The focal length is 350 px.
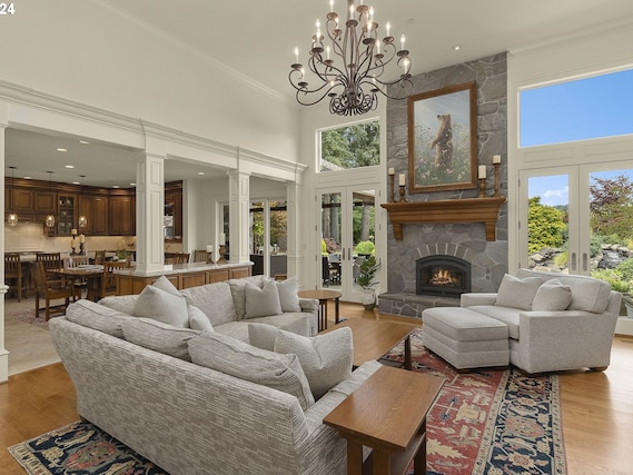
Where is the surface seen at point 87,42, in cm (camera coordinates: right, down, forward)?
(-246, -209, 379)

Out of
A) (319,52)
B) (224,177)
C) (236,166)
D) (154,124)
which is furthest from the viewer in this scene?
(224,177)

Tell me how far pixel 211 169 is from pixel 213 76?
2697 mm

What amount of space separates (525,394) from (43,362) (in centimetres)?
466

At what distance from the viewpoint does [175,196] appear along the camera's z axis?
9.44 m

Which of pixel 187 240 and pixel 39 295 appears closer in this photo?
pixel 39 295

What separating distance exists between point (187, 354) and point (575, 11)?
5567 mm

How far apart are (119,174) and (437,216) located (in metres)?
7.10

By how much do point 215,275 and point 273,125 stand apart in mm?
3028

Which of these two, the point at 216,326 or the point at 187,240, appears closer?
the point at 216,326

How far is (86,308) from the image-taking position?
2415 mm

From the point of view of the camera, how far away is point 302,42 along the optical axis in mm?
4764

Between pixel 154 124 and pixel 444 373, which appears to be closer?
pixel 444 373

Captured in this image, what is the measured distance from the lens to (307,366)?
161 cm

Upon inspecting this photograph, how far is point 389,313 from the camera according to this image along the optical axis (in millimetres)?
5791

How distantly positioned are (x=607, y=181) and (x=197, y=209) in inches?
333

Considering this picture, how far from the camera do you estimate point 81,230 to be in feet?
31.5

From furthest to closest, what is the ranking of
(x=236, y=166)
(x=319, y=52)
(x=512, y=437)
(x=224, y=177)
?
(x=224, y=177), (x=236, y=166), (x=319, y=52), (x=512, y=437)

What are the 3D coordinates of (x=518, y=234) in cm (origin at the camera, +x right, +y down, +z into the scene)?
(297, -5, 511)

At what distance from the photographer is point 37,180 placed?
347 inches

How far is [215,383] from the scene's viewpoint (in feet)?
4.68

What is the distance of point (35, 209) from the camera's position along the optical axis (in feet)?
28.6

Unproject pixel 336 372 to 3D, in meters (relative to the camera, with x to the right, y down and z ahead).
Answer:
(0.10, 0.65, 1.68)
